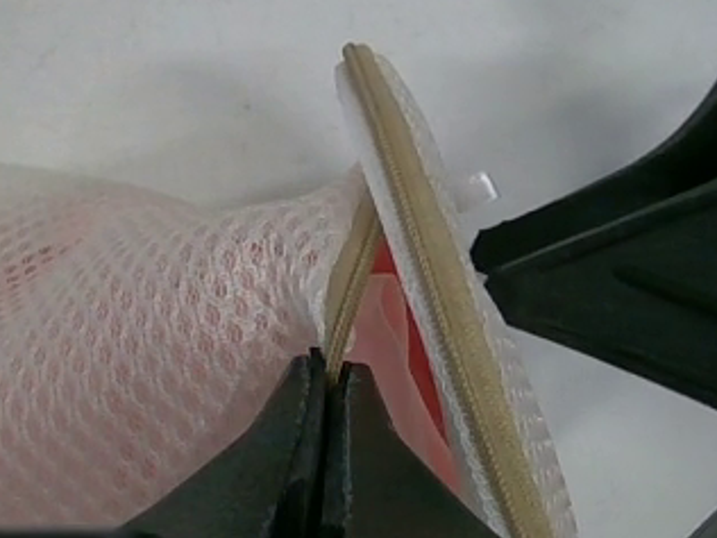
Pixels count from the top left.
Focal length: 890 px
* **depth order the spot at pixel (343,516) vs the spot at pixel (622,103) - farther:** spot at pixel (622,103)
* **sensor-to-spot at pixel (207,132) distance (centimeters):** 29.1
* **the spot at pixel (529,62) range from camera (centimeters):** 41.1
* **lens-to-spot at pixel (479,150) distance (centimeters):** 37.7
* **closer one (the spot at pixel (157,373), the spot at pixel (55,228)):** spot at pixel (157,373)
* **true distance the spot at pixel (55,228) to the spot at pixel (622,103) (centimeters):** 31.6
